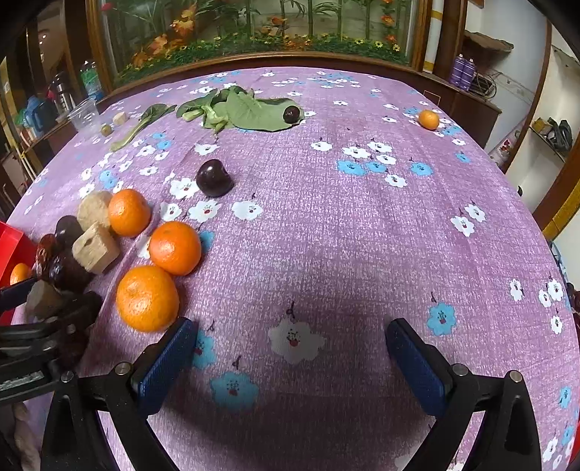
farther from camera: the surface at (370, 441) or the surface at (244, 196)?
surface at (244, 196)
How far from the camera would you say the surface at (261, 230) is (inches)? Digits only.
5.9
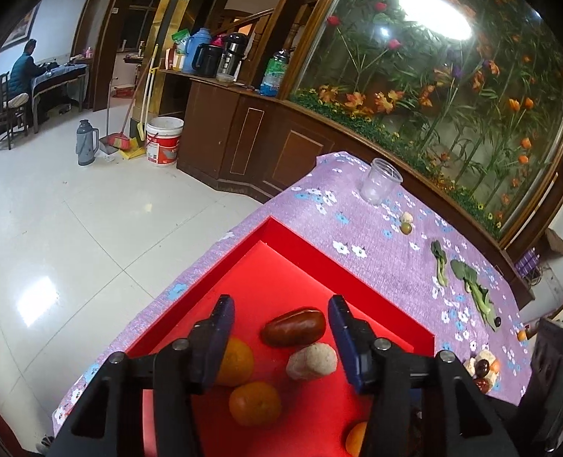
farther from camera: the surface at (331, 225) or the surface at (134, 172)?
surface at (134, 172)
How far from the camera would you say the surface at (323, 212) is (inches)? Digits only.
13.6
